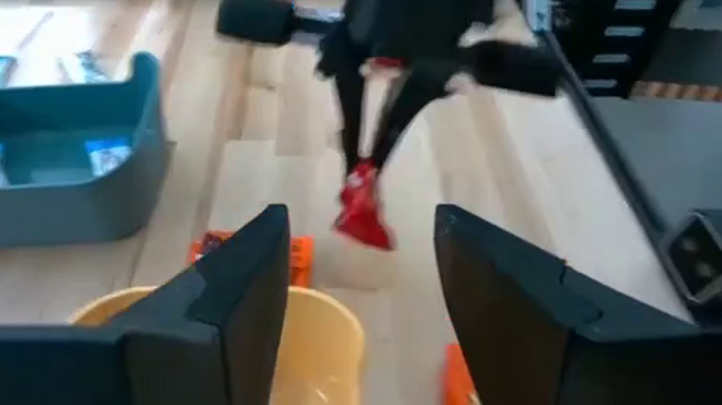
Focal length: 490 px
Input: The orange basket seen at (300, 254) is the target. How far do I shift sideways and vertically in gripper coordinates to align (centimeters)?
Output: left 2.3 centimetres; down 12.9 centimetres
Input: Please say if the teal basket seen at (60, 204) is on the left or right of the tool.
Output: left
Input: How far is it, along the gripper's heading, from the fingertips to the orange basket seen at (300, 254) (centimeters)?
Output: 18.5 centimetres
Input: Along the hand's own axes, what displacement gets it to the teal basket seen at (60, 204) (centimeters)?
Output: left 17.2 centimetres; down 8.6 centimetres; forward 17.3 centimetres
